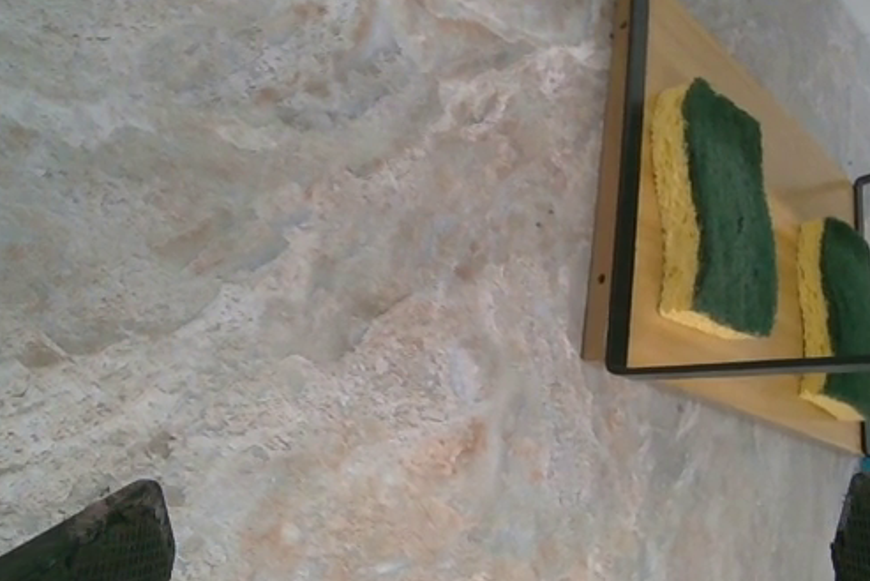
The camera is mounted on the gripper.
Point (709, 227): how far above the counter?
0.035 m
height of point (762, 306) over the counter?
0.036 m
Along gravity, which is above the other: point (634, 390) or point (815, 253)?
point (815, 253)
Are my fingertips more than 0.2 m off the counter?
no
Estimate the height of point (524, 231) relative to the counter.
0.000 m
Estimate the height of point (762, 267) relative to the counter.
0.038 m
